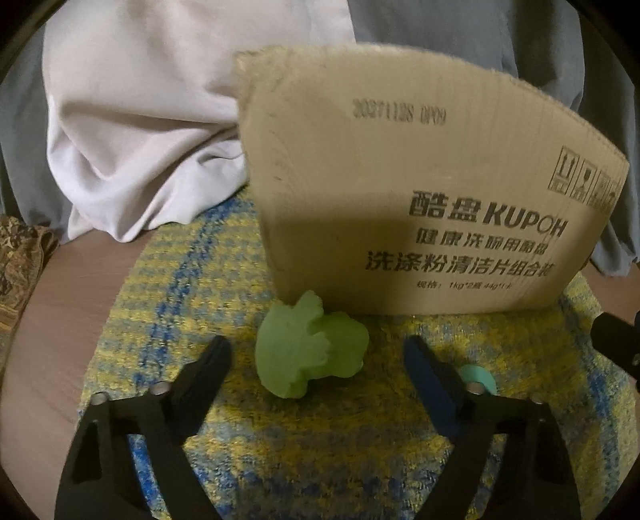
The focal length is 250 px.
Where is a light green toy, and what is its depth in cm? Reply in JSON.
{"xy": [301, 343], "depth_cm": 11.4}
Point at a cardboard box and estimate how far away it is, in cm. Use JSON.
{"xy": [414, 181], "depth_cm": 8.6}
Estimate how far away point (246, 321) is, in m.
0.162
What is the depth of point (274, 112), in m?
0.071
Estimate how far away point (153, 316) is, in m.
0.165
